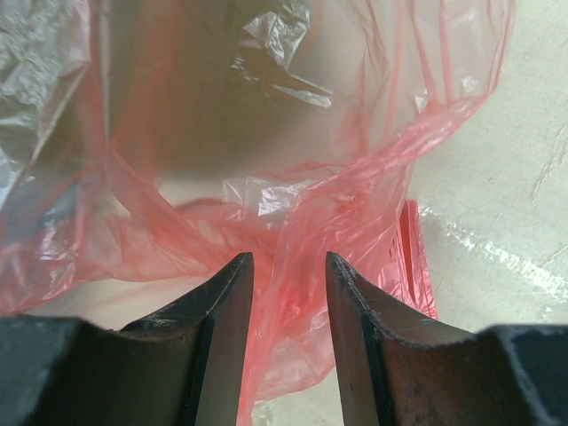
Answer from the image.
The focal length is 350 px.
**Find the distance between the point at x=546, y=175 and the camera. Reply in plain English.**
The z-distance from the camera to the point at x=546, y=175 is 25.6 centimeters.

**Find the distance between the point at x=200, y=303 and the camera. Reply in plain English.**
The z-distance from the camera to the point at x=200, y=303 is 9.0 centimeters.

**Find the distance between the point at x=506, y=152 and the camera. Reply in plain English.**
The z-distance from the camera to the point at x=506, y=152 is 26.5 centimeters.

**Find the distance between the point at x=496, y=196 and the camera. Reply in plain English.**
The z-distance from the camera to the point at x=496, y=196 is 26.7 centimeters.

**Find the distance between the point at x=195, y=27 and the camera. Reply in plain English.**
The z-distance from the camera to the point at x=195, y=27 is 28.2 centimeters.

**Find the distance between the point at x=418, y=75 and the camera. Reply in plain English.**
The z-distance from the camera to the point at x=418, y=75 is 27.6 centimeters.

